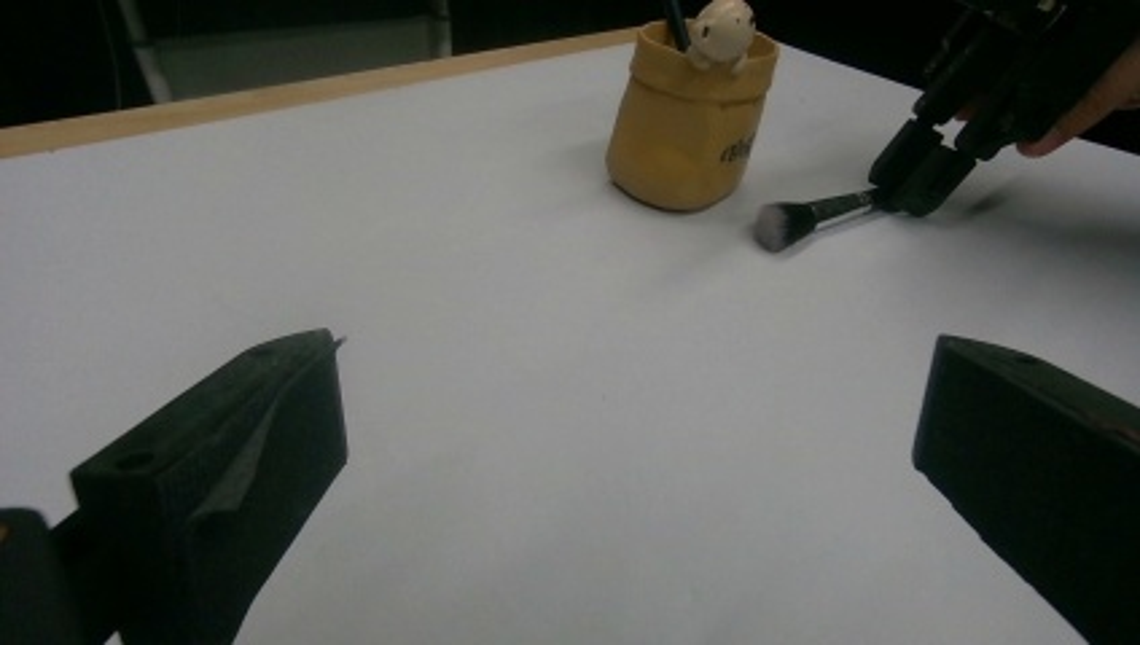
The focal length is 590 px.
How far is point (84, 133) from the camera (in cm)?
36.1
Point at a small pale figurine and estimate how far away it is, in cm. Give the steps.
Pixel: (721, 33)
Edge pixels: (692, 30), (751, 39)
Size in the image = √((751 − 692)² + (39 − 30)²) = 60 px
Real size ≈ 2.7 cm
Depth = focal length × real size / size in the image = 590 × 2.7 / 60 = 26.6 cm
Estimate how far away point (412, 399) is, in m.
0.20
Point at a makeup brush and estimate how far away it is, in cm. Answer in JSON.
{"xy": [789, 221], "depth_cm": 28.9}
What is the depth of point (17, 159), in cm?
29.9
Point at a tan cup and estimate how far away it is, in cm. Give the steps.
Pixel: (689, 111)
Edge pixels: (624, 98), (754, 132)
Size in the image = √((754 − 624)² + (132 − 98)²) = 134 px
Real size ≈ 6.9 cm
Depth = focal length × real size / size in the image = 590 × 6.9 / 134 = 30.4 cm
